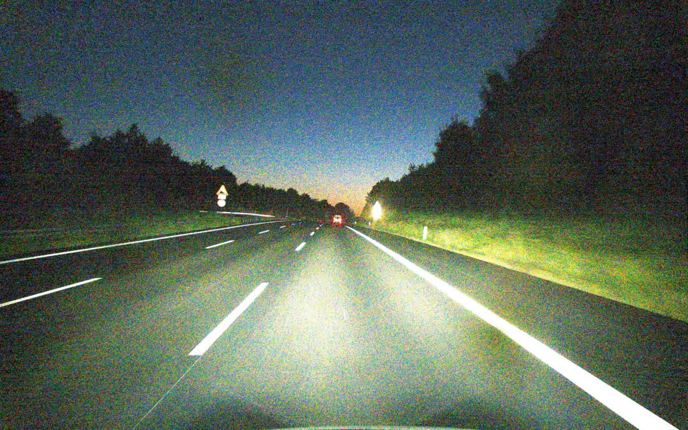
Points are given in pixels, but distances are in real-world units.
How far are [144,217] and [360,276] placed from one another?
24514 mm

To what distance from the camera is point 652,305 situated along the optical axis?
9.88 m

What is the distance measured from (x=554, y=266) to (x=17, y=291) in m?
13.8

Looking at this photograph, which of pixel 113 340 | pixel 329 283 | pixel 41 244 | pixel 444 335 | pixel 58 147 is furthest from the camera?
pixel 58 147

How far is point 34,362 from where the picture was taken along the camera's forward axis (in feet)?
19.1

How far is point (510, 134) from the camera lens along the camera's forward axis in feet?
111

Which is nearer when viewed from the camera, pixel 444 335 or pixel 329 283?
pixel 444 335

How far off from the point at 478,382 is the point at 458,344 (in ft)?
4.94

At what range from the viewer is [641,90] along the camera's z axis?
22.3 metres

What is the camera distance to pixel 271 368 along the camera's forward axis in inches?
233

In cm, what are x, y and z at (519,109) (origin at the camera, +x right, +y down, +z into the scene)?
(1009, -576, 3440)

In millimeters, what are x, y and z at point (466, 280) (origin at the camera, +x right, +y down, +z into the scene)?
(2772, 1564, 13747)

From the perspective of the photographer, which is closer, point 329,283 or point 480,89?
point 329,283

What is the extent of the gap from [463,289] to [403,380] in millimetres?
6792

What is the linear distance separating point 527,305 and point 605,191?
9782 mm

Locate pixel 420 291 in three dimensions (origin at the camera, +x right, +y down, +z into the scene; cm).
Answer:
(142, 153, 1161)

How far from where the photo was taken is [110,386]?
16.6 ft

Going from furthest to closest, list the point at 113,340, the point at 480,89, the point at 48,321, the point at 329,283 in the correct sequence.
the point at 480,89 > the point at 329,283 > the point at 48,321 > the point at 113,340

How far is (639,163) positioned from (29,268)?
17.3m

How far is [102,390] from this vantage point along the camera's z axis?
16.3 feet

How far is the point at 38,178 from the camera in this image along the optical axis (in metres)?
66.8

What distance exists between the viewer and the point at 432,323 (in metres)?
8.26

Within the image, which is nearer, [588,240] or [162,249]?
[588,240]
